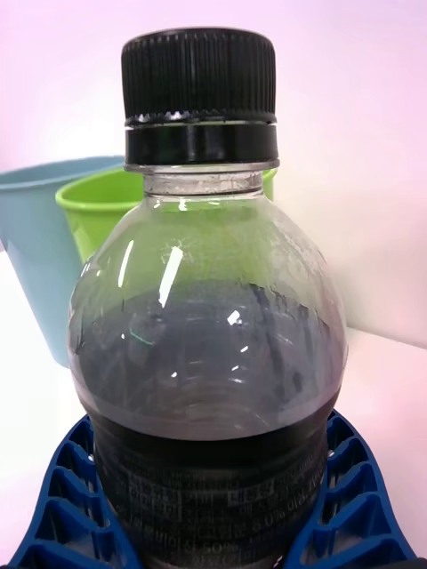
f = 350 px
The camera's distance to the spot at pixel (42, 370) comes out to 43 cm.
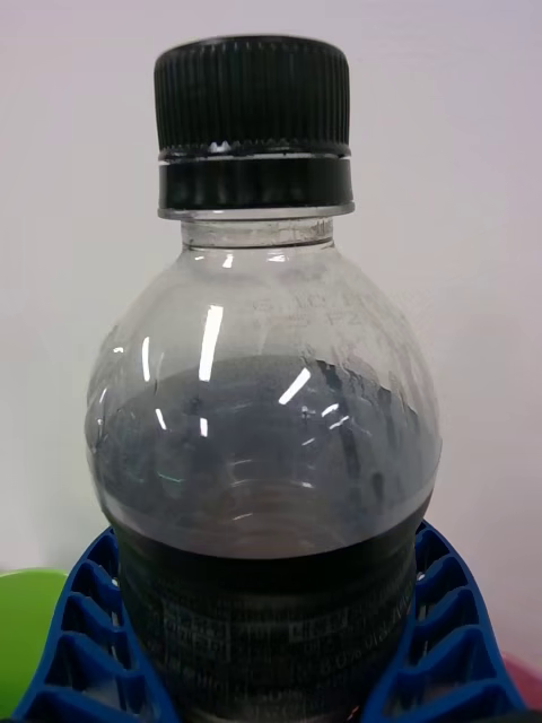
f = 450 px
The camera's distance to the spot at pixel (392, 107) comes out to 28 cm.
